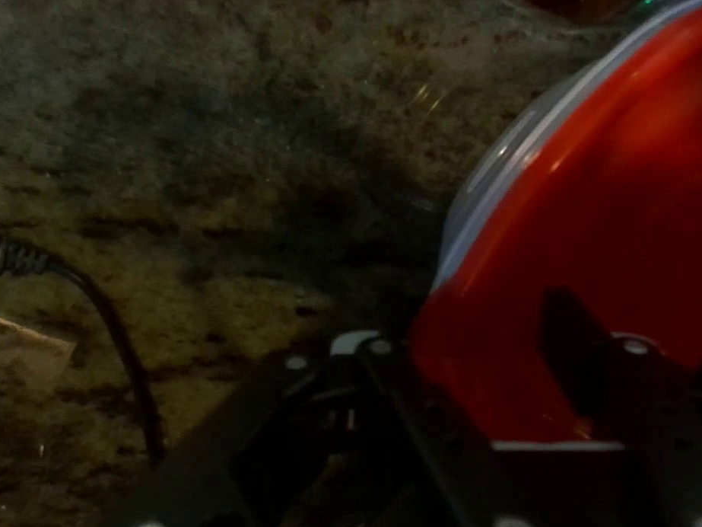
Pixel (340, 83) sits 0.218 m from the camera.
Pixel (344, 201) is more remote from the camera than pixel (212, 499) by 0.154 m.
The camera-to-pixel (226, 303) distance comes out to 0.247 m.
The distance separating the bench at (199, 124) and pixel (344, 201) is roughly 0.065 m.
